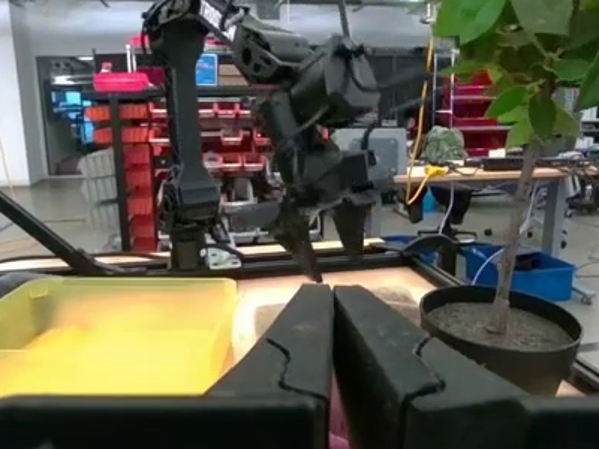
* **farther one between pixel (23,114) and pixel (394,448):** pixel (23,114)
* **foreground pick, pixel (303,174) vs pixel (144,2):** pixel (303,174)
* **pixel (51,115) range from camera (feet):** 16.1
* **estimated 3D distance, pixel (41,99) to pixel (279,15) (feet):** 8.5
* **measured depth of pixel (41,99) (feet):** 15.9
